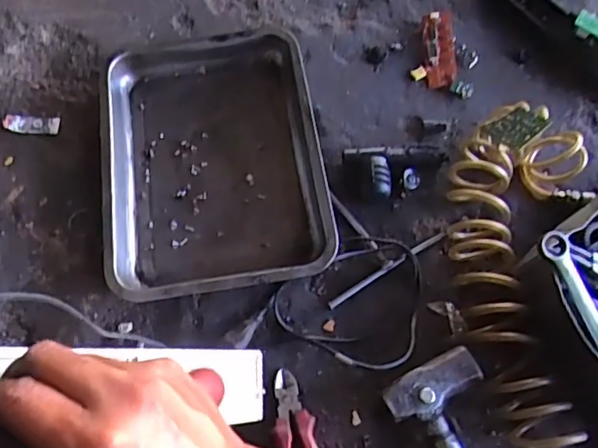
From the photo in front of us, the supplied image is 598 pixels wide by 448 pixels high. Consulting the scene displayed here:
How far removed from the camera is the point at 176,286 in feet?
1.99

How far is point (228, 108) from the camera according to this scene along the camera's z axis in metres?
0.74

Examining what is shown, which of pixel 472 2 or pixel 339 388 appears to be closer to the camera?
pixel 339 388

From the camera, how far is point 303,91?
2.309 feet

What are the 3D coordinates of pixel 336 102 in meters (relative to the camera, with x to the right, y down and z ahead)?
(0.051, -0.166, 0.769)

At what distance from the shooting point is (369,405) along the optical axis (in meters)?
0.61

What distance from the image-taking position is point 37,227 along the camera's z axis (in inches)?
26.29

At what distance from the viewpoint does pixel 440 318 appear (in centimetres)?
64.9

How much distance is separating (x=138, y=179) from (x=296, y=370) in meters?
0.31

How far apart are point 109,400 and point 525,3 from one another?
814mm

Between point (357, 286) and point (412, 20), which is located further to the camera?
point (412, 20)

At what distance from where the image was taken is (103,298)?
2.122ft

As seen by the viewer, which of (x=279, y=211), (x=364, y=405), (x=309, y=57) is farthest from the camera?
(x=309, y=57)

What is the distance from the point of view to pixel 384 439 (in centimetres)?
59.1

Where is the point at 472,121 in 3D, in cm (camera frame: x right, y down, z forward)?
(23.1, -13.7, 76.5)

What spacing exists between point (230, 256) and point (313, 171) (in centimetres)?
14.2

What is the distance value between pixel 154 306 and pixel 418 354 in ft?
1.01

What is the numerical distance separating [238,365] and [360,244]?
259 millimetres

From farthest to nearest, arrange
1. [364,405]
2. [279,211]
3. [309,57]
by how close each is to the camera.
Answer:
[309,57], [279,211], [364,405]

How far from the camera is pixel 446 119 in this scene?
76.7 centimetres

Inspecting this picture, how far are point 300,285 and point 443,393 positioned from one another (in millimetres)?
196

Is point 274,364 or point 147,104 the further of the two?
point 147,104

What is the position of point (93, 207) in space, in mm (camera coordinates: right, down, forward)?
(-256, -21, 683)
